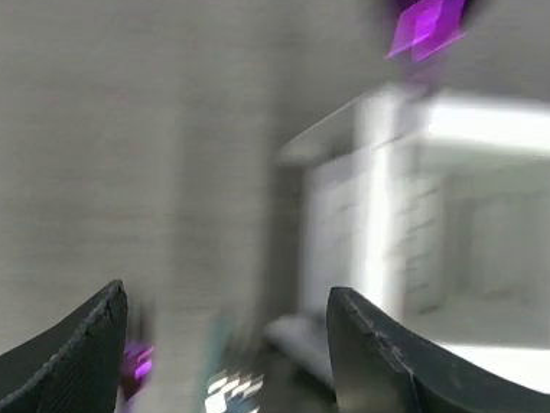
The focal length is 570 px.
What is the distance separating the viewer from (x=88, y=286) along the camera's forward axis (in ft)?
0.99

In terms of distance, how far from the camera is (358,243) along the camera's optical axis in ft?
0.66

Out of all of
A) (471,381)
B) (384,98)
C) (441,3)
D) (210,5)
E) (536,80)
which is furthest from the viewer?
(536,80)

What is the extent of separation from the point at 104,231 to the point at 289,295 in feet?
0.36

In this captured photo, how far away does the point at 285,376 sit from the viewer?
1.056ft

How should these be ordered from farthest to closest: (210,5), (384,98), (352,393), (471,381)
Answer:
(210,5), (384,98), (352,393), (471,381)

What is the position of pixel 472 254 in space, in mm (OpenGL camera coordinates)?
(99, -25, -290)

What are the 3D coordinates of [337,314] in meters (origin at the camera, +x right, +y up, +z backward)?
(0.015, -0.026, -0.137)

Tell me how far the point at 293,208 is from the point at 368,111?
0.13 metres

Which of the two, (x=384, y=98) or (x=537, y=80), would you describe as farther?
(x=537, y=80)

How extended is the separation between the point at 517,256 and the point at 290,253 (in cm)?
12.3

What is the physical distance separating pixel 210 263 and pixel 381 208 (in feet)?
0.46

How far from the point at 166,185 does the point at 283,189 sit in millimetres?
67

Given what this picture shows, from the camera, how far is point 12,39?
300 mm

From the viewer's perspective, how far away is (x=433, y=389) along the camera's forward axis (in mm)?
80

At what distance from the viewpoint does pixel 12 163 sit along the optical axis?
0.970ft

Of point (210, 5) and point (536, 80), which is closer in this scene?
point (210, 5)

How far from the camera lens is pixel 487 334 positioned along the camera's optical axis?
0.23m

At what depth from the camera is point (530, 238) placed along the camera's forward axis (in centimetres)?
24.1

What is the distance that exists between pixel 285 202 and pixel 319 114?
2.20 inches

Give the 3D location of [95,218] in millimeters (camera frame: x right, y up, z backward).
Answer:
(-98, -7, -304)

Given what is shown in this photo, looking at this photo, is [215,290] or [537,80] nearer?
[215,290]

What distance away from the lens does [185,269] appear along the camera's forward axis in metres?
0.31
